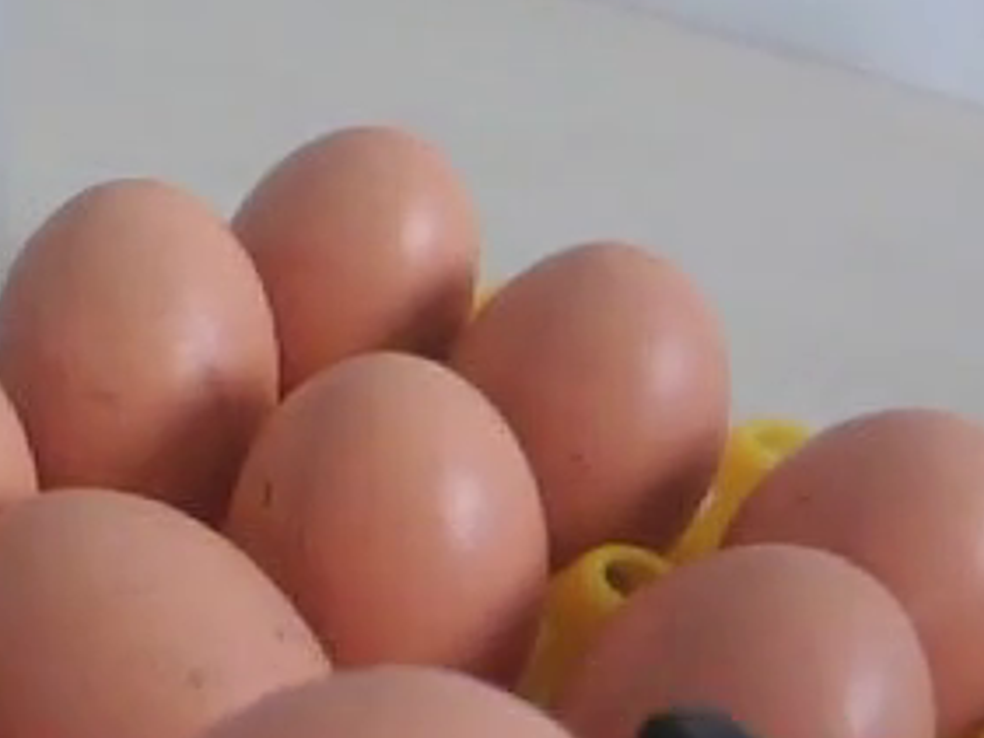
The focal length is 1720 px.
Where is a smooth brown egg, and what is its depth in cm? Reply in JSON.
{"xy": [390, 501], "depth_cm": 19.9}
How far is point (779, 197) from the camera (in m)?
0.418
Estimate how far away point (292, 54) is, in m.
0.440
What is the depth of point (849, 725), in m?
0.180
